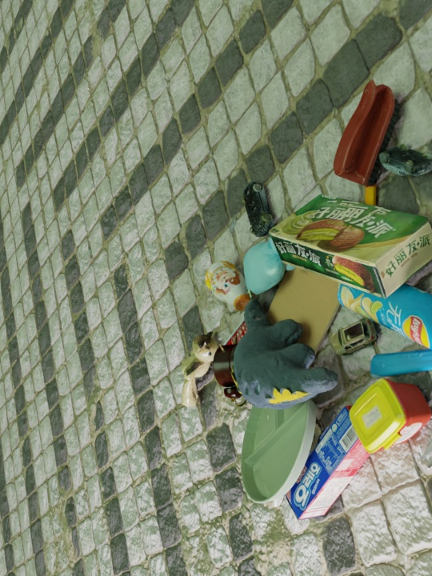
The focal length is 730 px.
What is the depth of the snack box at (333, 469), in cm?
110.7
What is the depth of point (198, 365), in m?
1.39
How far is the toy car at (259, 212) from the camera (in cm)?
130.9
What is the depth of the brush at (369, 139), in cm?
106.8
